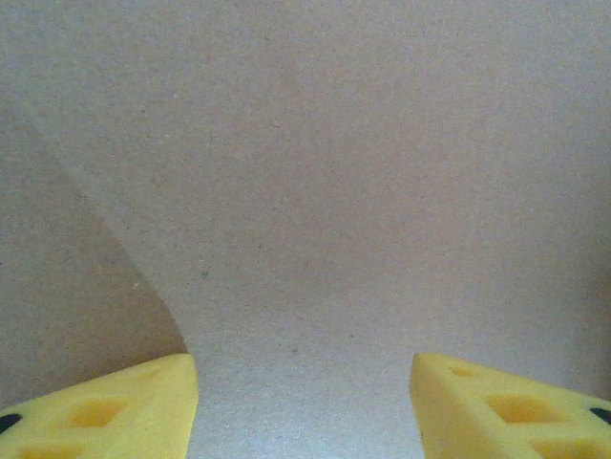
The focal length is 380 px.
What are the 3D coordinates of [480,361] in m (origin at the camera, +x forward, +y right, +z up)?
(0.155, 0.075, -0.055)

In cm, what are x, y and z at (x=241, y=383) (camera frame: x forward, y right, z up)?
(10.4, -1.6, -4.3)

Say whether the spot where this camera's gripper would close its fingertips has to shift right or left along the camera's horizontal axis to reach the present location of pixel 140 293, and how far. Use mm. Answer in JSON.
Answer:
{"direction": "left", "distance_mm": 38}

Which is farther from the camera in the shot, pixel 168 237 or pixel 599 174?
pixel 599 174

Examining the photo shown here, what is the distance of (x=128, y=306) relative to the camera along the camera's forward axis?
8.6 centimetres

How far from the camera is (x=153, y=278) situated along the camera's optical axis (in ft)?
0.286

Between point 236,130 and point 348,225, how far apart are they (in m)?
0.042

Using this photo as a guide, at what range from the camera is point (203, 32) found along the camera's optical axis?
0.081 metres

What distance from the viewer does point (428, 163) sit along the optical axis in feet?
0.389

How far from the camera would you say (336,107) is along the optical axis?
3.93 inches

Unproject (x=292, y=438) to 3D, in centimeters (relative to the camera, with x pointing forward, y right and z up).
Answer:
(11.6, -0.2, -6.5)

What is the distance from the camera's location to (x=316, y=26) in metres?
0.092

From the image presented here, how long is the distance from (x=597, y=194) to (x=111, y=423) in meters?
0.206

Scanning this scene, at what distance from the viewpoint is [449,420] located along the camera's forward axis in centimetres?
7.1

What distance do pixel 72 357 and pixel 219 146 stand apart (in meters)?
0.057

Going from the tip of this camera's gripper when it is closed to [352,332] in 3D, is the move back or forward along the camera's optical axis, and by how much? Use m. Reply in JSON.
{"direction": "forward", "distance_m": 0.026}

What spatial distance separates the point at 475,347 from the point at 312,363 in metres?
0.077

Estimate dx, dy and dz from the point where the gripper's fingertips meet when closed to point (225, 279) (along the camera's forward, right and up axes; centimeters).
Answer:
(0.3, -2.0, 2.3)

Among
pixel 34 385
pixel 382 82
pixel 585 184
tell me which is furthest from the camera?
pixel 585 184

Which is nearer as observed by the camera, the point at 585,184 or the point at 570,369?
the point at 585,184

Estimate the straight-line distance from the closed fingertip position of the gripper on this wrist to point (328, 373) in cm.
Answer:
2.8

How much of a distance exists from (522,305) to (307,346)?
106mm

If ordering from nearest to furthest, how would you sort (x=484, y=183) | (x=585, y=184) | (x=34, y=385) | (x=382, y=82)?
(x=34, y=385) → (x=382, y=82) → (x=484, y=183) → (x=585, y=184)

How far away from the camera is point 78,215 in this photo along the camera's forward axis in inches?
3.05

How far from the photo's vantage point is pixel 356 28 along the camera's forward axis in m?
0.097

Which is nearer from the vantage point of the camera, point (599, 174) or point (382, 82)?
point (382, 82)

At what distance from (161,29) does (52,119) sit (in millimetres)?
28
